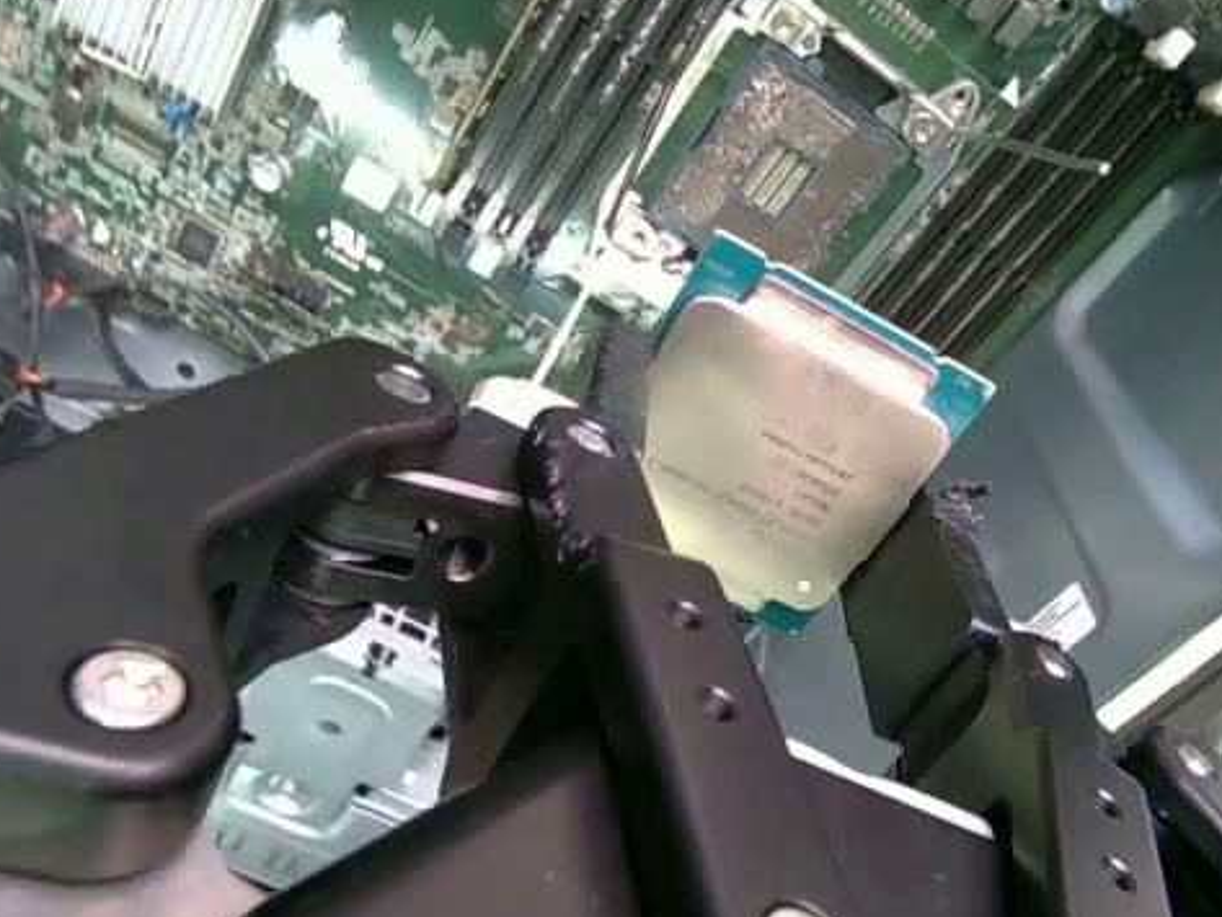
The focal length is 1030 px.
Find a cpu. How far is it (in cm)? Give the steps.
Location: (794, 453)
Endpoints: (650, 367), (901, 516)
Size in pixels = √((901 − 650)² + (516 − 367)²) = 292 px
Real size ≈ 4.2 cm
Distance = focal length × real size ÷ size in pixels = 1030 × 4.2 ÷ 292 = 14.8 cm
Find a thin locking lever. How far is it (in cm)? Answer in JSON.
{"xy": [1032, 151], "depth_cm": 28.2}
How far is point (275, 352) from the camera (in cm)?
32.4
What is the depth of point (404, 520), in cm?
10.1
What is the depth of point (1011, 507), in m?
0.280
